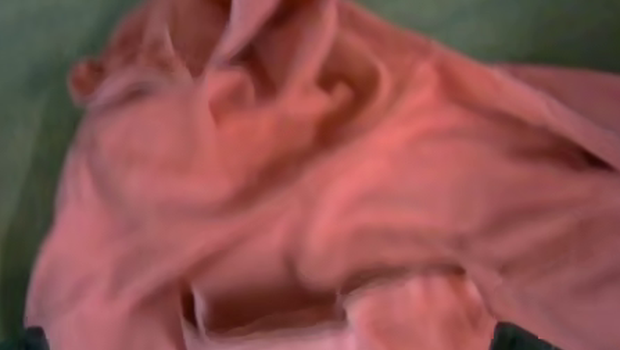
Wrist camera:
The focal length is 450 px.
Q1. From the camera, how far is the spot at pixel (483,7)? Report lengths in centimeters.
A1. 28.6 centimeters.

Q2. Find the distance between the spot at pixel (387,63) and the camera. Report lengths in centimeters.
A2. 25.0 centimeters.

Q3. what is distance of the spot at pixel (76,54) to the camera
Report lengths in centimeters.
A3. 22.1 centimeters.

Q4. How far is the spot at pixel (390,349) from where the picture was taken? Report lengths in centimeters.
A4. 24.1 centimeters.

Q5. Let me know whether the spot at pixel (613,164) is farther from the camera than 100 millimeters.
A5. Yes.

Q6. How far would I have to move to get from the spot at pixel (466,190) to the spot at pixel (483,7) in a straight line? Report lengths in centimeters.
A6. 11.4 centimeters.

